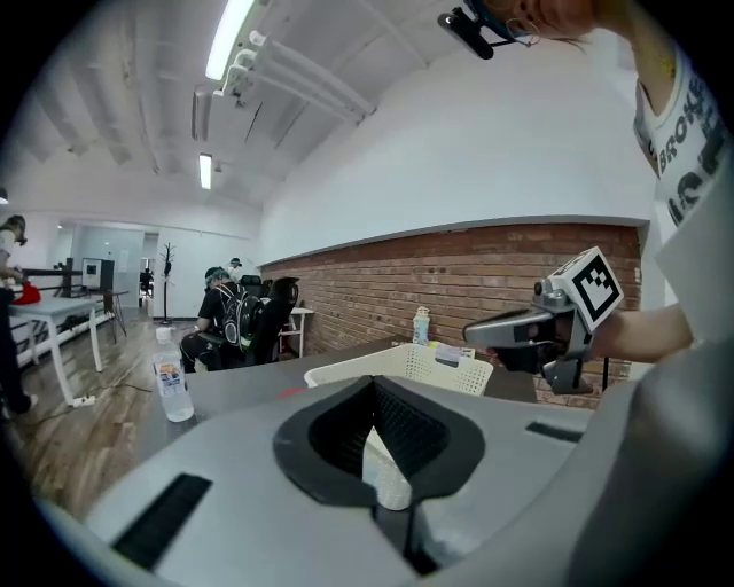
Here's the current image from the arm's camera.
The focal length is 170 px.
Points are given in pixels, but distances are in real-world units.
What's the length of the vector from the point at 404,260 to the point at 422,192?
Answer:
~46.2 cm
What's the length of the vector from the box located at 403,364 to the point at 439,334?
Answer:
~56.7 cm
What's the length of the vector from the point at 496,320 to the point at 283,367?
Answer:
~65.0 cm
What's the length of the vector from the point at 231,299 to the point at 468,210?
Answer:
~165.9 cm
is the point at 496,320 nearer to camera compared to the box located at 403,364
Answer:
Yes
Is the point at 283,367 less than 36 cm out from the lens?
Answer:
No
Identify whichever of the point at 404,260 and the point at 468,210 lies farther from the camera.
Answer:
The point at 404,260 is the more distant one.
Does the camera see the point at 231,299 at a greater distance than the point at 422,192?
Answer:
Yes
